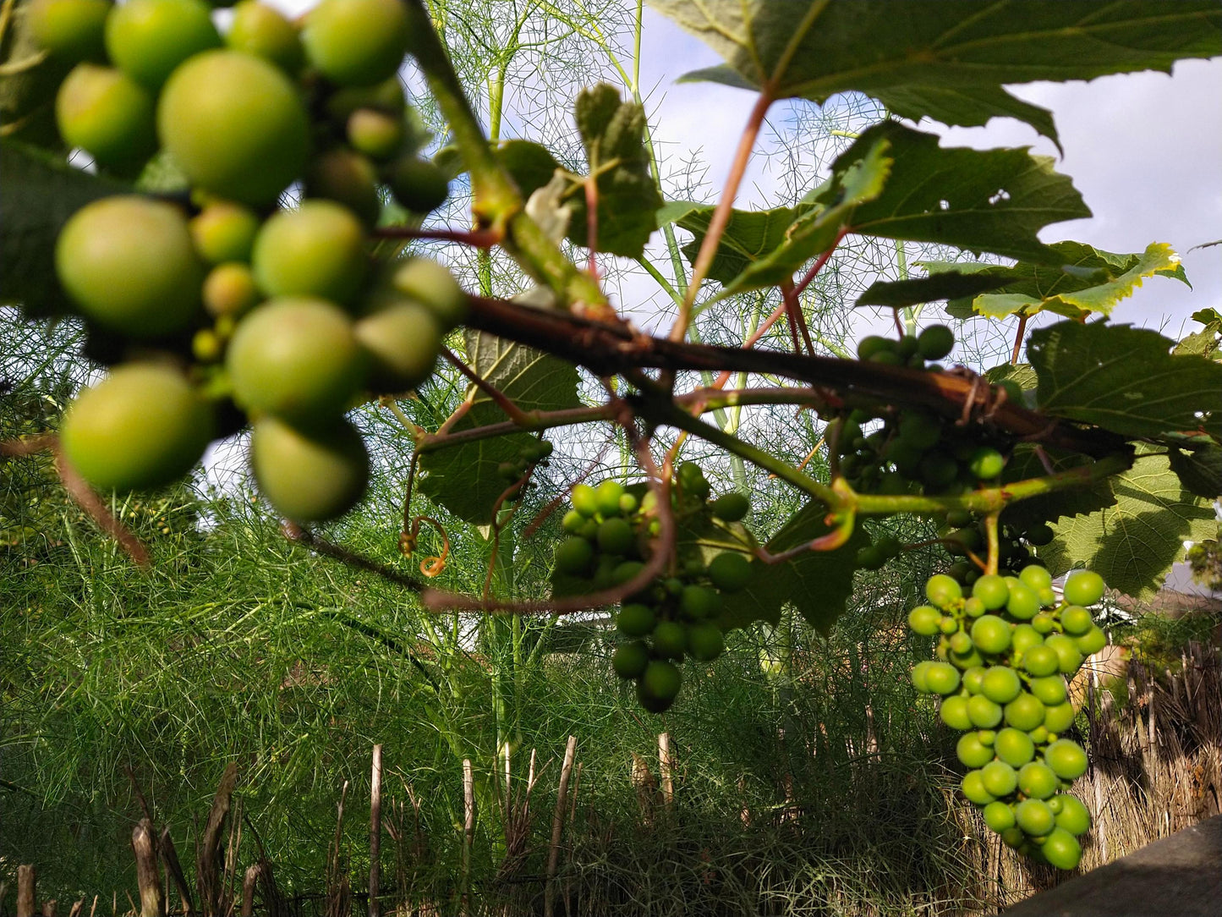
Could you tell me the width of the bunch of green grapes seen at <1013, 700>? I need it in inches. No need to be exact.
3 inches.
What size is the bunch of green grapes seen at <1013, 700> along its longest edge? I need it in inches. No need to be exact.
5 inches.
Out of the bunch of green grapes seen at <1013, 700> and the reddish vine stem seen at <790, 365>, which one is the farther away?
The bunch of green grapes.
